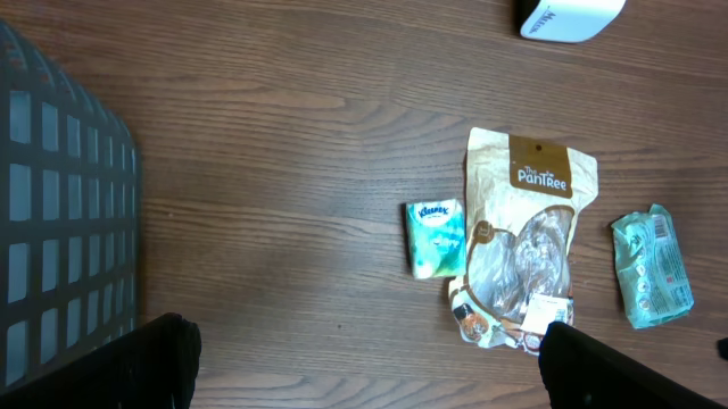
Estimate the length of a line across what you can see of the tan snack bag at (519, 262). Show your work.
Real size ~ 22.0 cm
Edges: (509, 345), (536, 140)
Size in pixels = sqrt((536 - 509)**2 + (345 - 140)**2) = 207 px
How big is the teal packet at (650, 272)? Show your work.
Real size ~ 12.1 cm
Edges: (634, 212), (664, 322)
Size in pixels = sqrt((664 - 634)**2 + (322 - 212)**2) = 114 px
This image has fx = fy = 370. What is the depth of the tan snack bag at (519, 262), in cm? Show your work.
Depth = focal length * real size / size in pixels = 370 * 22.0 / 207 = 39.3 cm
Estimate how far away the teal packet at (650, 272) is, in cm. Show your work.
Depth = focal length * real size / size in pixels = 370 * 12.1 / 114 = 39.3 cm
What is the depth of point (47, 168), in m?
0.192
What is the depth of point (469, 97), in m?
0.403
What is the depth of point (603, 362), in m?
0.072
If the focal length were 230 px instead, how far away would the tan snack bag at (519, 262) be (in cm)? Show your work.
Depth = focal length * real size / size in pixels = 230 * 22.0 / 207 = 24.4 cm
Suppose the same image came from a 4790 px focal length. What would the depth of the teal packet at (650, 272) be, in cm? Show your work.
Depth = focal length * real size / size in pixels = 4790 * 12.1 / 114 = 508.4 cm
